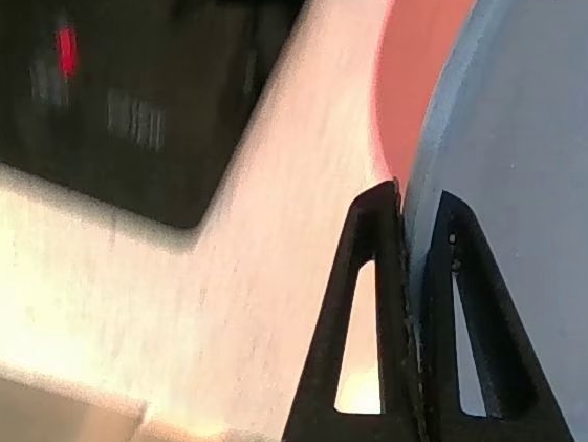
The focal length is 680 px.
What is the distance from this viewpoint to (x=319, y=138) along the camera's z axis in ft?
0.870

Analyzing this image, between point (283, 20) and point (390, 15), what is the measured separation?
3.8 centimetres

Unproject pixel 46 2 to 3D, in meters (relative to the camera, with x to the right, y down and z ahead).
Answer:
(-0.082, -0.073, 0.234)

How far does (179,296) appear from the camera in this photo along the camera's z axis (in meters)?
0.298

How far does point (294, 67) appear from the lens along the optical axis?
0.250 metres

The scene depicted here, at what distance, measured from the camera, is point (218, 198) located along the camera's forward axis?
27.5cm

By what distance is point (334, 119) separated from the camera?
262mm

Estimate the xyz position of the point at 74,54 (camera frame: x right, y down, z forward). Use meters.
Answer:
(-0.075, -0.058, 0.243)

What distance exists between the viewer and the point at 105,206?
27.4 centimetres

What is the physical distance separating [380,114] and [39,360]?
19.1 centimetres

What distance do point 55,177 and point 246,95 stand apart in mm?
81

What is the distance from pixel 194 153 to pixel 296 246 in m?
0.058

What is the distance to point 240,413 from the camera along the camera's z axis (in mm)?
335

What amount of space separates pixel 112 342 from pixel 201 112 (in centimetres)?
11.8

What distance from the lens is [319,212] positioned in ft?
0.920

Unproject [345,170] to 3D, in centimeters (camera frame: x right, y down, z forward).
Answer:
(2.1, -2.0, 27.2)

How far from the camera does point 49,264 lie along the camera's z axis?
287 millimetres

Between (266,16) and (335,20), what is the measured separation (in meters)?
0.025
